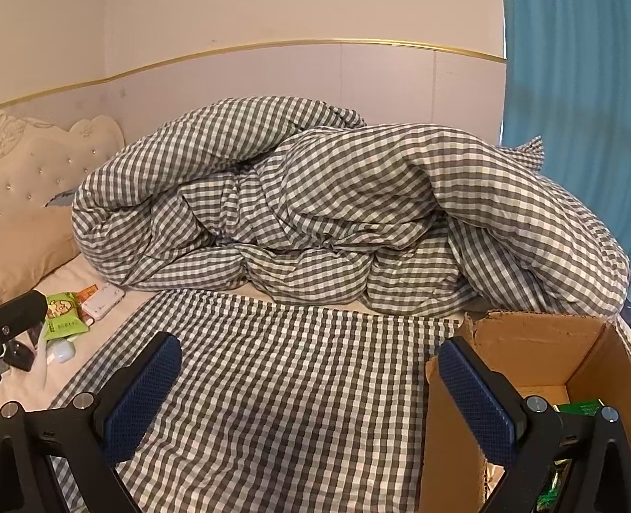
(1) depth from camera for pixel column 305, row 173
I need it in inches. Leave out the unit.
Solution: 19.8
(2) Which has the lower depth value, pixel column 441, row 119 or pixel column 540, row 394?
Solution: pixel column 540, row 394
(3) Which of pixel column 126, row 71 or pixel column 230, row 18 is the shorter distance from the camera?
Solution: pixel column 230, row 18
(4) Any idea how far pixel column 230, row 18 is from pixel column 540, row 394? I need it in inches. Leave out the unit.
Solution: 64.8
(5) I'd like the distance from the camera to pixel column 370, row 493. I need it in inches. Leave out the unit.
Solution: 11.5
